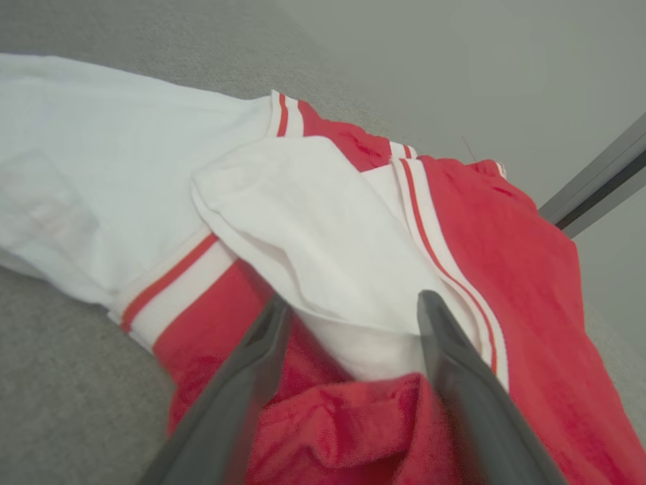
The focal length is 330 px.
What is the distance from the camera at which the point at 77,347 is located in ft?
0.31

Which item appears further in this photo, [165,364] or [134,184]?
[134,184]

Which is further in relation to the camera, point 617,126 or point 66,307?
point 617,126

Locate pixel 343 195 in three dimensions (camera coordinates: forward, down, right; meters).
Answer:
(0.134, -0.018, 0.008)

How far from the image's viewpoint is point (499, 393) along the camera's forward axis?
6.4 cm

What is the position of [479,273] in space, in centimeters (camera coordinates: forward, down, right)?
(15.2, 1.5, 7.4)

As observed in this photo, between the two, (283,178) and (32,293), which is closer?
(32,293)

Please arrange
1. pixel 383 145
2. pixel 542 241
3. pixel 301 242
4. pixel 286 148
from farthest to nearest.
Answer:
pixel 383 145 > pixel 542 241 > pixel 286 148 > pixel 301 242

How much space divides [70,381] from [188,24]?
0.774 ft

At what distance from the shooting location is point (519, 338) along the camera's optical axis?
130 millimetres

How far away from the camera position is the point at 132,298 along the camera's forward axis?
0.323ft

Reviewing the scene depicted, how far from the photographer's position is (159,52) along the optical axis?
7.91 inches

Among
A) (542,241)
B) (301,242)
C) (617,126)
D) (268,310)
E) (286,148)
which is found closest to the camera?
(268,310)

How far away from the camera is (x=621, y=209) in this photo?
41.0 cm

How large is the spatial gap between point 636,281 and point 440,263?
468mm

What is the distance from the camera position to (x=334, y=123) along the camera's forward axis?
0.20 metres

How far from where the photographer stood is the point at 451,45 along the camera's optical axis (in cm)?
52.0

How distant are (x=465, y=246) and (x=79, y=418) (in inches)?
6.27

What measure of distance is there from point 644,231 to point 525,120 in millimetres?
219

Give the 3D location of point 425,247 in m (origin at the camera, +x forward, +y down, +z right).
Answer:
(0.151, 0.002, 0.048)

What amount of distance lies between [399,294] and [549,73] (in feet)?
1.60

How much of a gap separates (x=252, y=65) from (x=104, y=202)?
153 millimetres

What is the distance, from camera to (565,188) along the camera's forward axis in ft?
1.50
